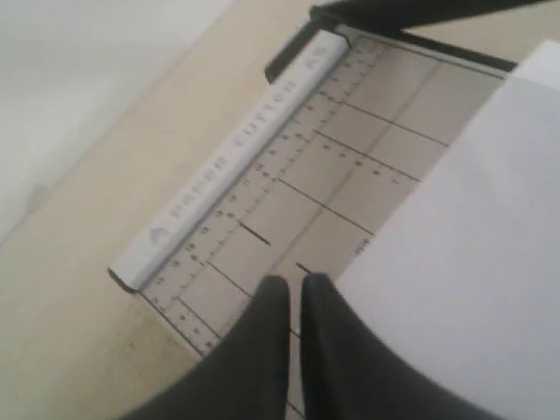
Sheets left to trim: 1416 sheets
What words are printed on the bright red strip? The strip with printed words is white, not red, and it says PAPER CUTTER.
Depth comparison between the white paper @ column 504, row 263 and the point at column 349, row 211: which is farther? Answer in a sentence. Of the white paper @ column 504, row 263 and the point at column 349, row 211, the more distant from the viewpoint is the point at column 349, row 211.
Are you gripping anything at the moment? No, nothing that can be seen.
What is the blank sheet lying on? The blank sheet is lying partly on top of the paper cutter.
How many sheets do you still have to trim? There are 1416 sheets left to trim.
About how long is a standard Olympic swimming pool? 50 metres
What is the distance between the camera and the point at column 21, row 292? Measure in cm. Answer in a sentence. The point at column 21, row 292 lies at roughly 32.7 cm from the camera.
